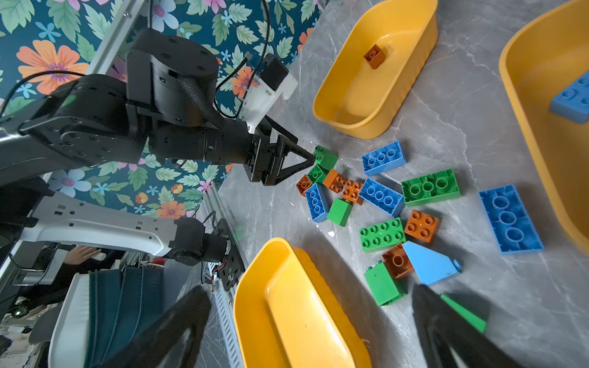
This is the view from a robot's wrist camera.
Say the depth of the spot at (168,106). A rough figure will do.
19 cm

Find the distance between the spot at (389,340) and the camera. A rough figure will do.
26 cm

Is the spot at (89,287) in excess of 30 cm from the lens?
Yes

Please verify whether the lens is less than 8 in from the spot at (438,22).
No

